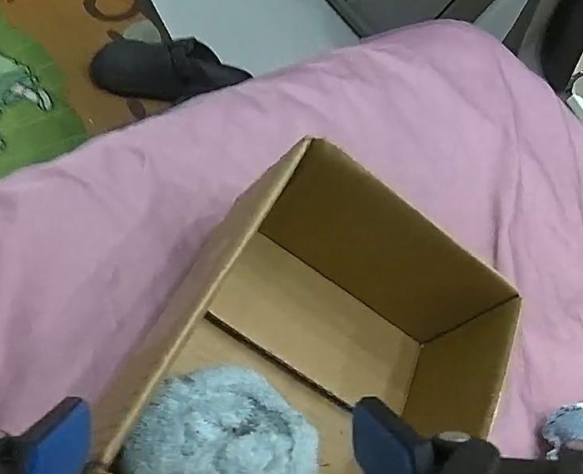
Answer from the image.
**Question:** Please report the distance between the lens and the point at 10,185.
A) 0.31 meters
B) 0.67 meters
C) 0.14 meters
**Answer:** A)

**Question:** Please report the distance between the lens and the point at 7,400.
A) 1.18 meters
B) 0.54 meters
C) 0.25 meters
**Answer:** C)

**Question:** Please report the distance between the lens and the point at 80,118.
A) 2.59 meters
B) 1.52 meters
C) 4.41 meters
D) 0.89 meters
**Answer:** D)

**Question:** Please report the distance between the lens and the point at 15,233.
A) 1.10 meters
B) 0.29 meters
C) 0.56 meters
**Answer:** B)

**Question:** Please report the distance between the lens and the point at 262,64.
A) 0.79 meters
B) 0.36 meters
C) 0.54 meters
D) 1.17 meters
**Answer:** D)

